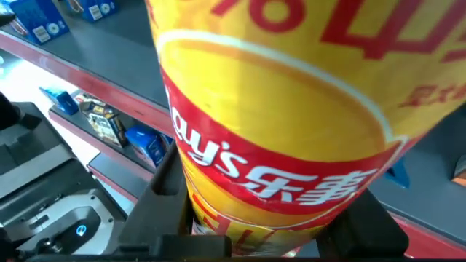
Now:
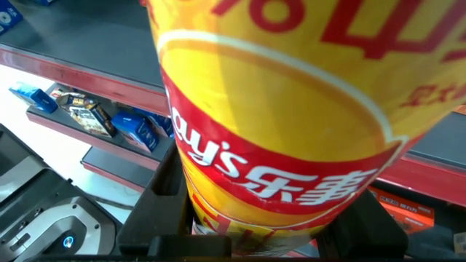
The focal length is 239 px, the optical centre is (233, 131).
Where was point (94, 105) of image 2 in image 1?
[112, 115]
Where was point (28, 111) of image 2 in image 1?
[50, 110]
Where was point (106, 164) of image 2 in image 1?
[110, 172]
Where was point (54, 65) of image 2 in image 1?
[86, 77]
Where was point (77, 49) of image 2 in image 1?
[110, 65]
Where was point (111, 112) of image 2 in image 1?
[126, 124]
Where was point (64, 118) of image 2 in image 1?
[82, 122]
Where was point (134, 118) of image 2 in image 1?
[147, 133]
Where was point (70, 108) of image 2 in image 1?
[90, 115]
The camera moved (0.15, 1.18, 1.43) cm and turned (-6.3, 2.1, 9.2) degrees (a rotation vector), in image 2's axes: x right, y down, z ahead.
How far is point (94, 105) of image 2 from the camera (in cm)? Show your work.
Match in image 1: (112, 115)
Lens distortion: small
Corrected for the turn = (112, 115) rotated by (6.3, -2.1, -9.2) degrees = (96, 109)
Parallax in y = 109 − 105 = 4 px, too small to triangulate
Depth ≈ 71.1 cm
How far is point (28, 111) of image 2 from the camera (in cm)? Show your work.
Match in image 1: (50, 110)
Lens distortion: small
Corrected for the turn = (50, 110) rotated by (6.3, -2.1, -9.2) degrees = (31, 114)
Parallax in x = 31 − 28 = 3 px, too small to triangulate
Depth ≈ 94.7 cm
